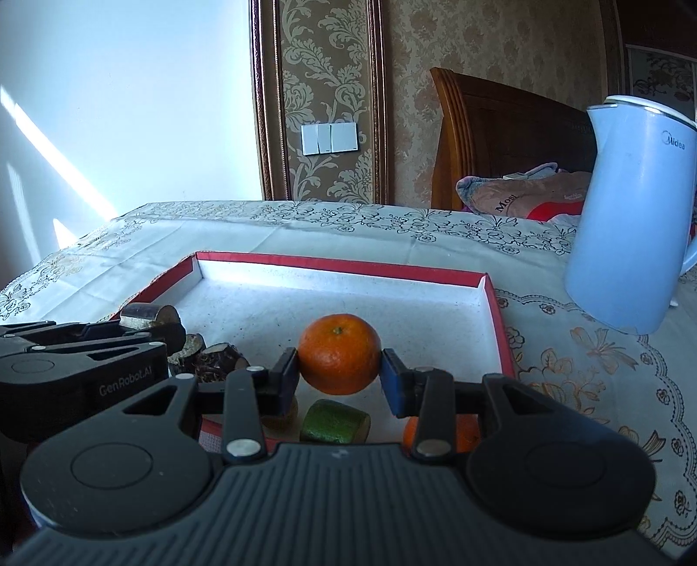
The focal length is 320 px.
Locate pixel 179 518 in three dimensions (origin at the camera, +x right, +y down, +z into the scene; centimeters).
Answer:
(-2.5, 3.8, 3.5)

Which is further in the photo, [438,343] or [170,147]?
[170,147]

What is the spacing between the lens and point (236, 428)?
63mm

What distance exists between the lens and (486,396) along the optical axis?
0.076 meters

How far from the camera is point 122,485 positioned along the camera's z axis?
3.8cm

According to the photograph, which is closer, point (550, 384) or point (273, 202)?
point (550, 384)

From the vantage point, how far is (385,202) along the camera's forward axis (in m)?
1.081

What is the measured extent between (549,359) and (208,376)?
262 mm

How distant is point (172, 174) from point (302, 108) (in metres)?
0.418

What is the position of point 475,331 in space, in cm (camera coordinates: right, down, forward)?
(11.7, 4.8, 25.9)

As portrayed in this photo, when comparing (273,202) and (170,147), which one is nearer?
(273,202)

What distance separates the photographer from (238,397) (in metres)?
0.077

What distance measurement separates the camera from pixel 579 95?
1.418 m

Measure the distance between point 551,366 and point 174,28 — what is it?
1.075m

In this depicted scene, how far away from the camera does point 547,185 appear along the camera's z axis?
1.040 m

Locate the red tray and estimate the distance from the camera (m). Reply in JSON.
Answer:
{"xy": [497, 322], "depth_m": 0.226}

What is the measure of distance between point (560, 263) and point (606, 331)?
0.484 ft

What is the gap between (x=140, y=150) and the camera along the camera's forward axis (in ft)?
2.468
